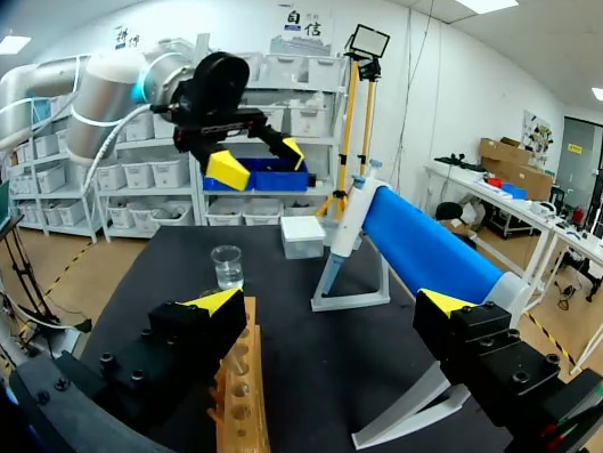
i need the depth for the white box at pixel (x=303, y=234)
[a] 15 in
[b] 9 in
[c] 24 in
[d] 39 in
c
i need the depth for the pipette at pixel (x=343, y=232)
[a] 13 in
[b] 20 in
a
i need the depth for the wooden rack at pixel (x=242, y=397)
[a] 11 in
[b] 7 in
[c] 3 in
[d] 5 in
b
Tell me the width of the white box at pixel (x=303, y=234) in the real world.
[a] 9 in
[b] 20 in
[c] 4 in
c
